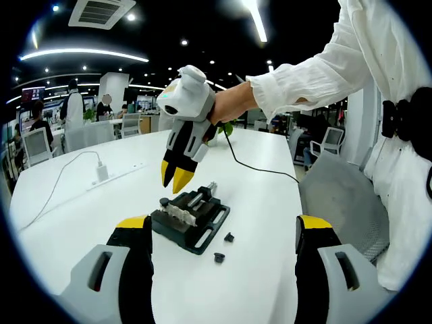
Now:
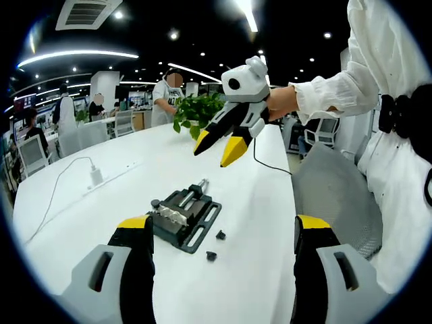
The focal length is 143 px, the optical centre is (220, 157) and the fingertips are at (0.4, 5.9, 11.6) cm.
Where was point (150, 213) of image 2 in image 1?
[157, 212]
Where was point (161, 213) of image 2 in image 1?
[169, 212]
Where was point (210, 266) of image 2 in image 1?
[218, 267]
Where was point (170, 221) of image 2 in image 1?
[178, 221]
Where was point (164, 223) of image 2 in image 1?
[172, 222]
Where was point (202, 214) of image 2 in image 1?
[211, 216]
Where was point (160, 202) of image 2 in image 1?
[169, 201]
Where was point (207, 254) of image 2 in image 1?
[215, 256]
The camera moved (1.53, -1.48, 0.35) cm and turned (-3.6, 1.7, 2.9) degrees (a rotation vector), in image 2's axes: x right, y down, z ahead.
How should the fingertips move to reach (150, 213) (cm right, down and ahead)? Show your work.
Same point in image 1: (157, 212)
Lens distortion: too large to triangulate
Estimated depth ≈ 23.6 cm
Right of the camera ≈ -13.5 cm
Down from the camera ≈ 10.8 cm
From the fingertips = (right, down, depth) − fingertips = (-13.5, 10.8, 23.6) − (0.4, 5.9, 11.6) = (-13.9, 4.9, 12.0) cm
Would closing now pinch that exact spot? no
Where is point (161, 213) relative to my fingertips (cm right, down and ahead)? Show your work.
Same point in image 1: (169, 212)
Lens distortion: too large to triangulate
Estimated depth ≈ 23.5 cm
Right of the camera ≈ -11.0 cm
Down from the camera ≈ 10.4 cm
From the fingertips = (right, down, depth) − fingertips = (-11.0, 10.4, 23.5) − (0.4, 5.9, 11.6) = (-11.4, 4.5, 11.9) cm
Would closing now pinch that exact spot? no
